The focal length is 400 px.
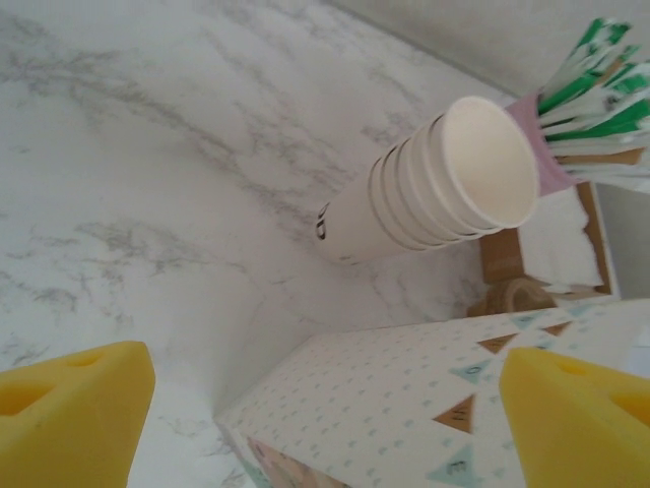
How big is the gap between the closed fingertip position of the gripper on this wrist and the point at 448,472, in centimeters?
5.6

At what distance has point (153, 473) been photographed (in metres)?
0.275

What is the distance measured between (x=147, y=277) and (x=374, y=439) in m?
0.224

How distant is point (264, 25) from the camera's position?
0.431 metres

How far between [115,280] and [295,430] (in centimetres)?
18.3

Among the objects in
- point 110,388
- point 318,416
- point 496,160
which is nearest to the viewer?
point 110,388

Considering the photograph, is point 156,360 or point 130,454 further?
point 156,360

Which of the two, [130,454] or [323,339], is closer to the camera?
[130,454]

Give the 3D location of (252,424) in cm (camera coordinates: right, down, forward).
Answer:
(-4.3, 11.0, 24.0)

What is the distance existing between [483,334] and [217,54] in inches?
14.10

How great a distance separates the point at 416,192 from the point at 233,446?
230mm

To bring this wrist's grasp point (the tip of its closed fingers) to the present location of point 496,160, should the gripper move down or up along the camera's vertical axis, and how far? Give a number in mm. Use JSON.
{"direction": "up", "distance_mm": 88}

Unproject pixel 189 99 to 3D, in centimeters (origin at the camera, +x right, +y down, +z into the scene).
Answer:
(-12.3, -13.2, 36.2)

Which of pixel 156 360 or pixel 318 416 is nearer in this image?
pixel 318 416

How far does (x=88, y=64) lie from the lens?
324 mm

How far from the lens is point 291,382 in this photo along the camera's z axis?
262mm

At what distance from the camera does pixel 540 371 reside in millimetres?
79

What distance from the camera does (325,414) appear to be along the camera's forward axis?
0.194 metres

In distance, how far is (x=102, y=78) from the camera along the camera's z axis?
32.6 centimetres

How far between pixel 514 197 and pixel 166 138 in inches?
11.12

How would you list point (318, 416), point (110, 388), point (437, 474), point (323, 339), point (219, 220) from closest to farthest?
point (110, 388) → point (437, 474) → point (318, 416) → point (323, 339) → point (219, 220)

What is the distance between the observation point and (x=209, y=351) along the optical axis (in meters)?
0.315

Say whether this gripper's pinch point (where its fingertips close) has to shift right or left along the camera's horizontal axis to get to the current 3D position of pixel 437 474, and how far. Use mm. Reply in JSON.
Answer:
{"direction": "right", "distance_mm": 33}

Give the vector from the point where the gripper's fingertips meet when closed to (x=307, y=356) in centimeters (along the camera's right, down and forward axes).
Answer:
(-1.3, 5.7, 20.7)

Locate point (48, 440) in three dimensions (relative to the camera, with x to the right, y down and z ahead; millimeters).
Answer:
(-43, 31, 62)

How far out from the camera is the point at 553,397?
75mm

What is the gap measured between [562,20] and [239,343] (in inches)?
24.33
